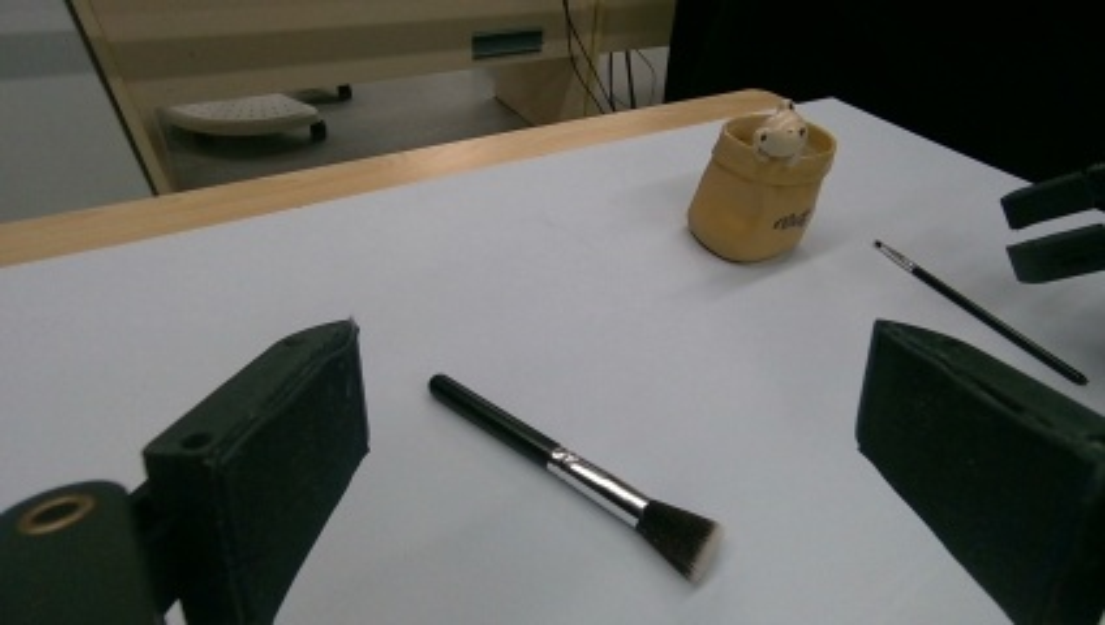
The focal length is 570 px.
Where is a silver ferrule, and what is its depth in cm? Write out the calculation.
Pixel: (608, 490)
Edges: (551, 453), (640, 512)
Size in the image = √((640 − 551)² + (512 − 453)²) = 107 px
Actual size ≈ 4.5 cm
Depth = focal length × actual size / size in the image = 570 × 4.5 / 107 = 24.0 cm
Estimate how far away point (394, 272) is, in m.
0.354
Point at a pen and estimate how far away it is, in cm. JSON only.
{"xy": [1041, 355], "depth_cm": 33.5}
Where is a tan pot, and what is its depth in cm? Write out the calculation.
Pixel: (749, 214)
Edges: (708, 167), (815, 209)
Size in the image = √((815 − 708)² + (209 − 167)²) = 115 px
Actual size ≈ 7.6 cm
Depth = focal length × actual size / size in the image = 570 × 7.6 / 115 = 37.7 cm
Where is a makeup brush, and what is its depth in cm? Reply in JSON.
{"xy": [681, 532], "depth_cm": 22.0}
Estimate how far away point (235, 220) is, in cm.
41.8
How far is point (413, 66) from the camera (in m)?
1.451
